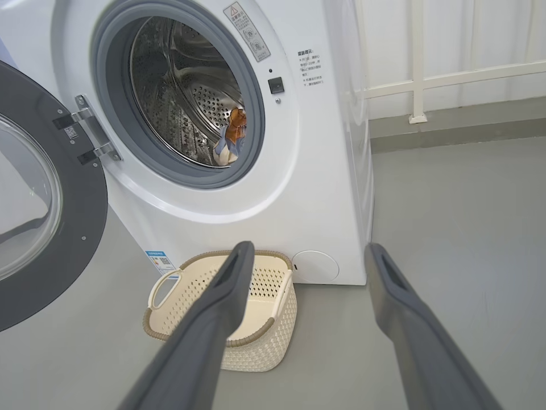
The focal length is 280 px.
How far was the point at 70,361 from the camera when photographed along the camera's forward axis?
691 mm

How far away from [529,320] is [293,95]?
1.826 ft

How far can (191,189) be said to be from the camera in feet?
1.965

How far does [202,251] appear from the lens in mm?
683

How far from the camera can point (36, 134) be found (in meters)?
0.484

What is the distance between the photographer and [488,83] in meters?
1.027

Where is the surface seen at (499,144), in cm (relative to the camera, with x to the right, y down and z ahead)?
(85.2, -22.9, 96.2)

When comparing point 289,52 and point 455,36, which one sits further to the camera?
point 455,36

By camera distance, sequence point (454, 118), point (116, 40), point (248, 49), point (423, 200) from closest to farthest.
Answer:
point (248, 49) → point (116, 40) → point (423, 200) → point (454, 118)

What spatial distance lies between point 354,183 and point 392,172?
23.73 inches

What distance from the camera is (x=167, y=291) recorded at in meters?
0.814

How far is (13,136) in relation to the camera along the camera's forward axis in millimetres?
460

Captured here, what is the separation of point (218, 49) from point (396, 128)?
2.963ft

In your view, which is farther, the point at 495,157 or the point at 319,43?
the point at 495,157

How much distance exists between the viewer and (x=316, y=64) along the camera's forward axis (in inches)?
14.55

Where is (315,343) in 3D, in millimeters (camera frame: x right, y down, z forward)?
(83, 268, 534)

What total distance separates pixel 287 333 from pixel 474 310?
0.352 meters

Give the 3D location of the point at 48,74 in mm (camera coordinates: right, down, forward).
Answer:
(-393, -228, 512)

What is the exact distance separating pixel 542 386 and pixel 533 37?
1.112 m

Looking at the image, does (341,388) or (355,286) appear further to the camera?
(355,286)

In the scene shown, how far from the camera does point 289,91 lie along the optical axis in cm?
41.6

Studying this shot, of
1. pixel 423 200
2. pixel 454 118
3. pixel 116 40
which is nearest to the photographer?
pixel 116 40

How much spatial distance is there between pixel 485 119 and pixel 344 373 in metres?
1.073
